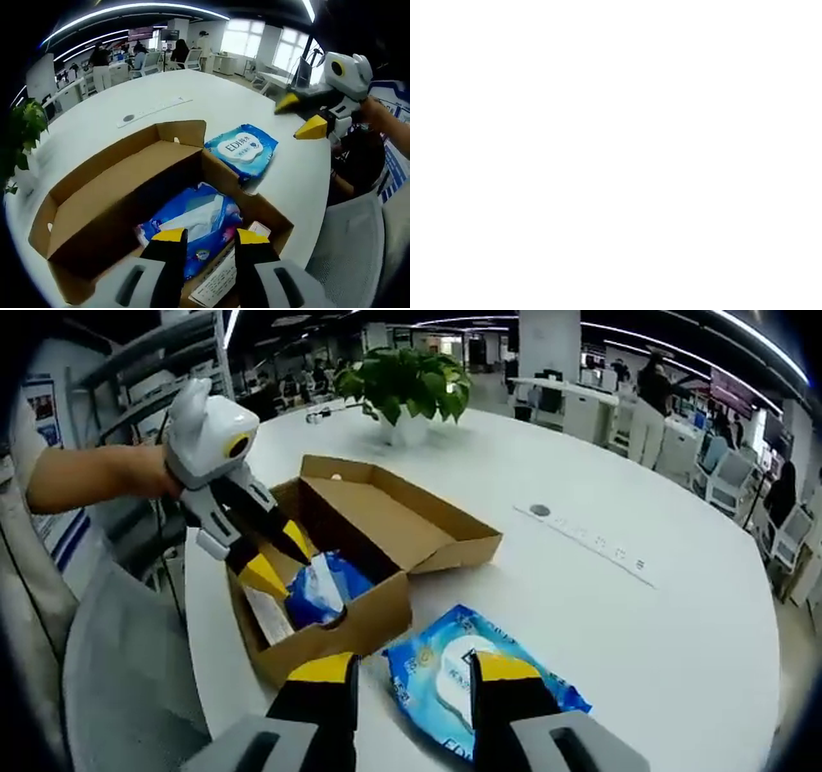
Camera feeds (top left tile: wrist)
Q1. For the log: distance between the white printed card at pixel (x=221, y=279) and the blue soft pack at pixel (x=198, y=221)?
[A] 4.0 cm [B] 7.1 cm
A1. [B]

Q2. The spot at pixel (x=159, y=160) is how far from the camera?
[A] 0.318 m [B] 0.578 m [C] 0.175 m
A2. [C]

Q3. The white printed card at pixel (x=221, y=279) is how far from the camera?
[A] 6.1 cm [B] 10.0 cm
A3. [B]

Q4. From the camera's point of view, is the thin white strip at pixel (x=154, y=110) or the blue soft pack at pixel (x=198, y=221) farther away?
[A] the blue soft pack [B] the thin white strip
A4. [B]

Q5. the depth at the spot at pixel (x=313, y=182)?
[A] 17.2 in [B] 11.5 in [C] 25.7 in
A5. [B]

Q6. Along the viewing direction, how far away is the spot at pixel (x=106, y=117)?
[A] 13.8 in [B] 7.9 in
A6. [A]

